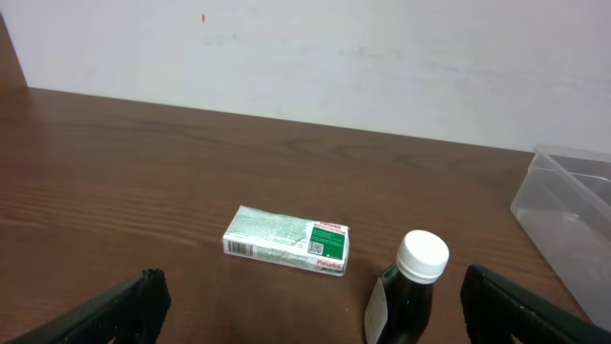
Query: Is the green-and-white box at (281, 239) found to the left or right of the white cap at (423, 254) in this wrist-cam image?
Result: left
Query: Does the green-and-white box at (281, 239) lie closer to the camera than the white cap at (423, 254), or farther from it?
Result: farther
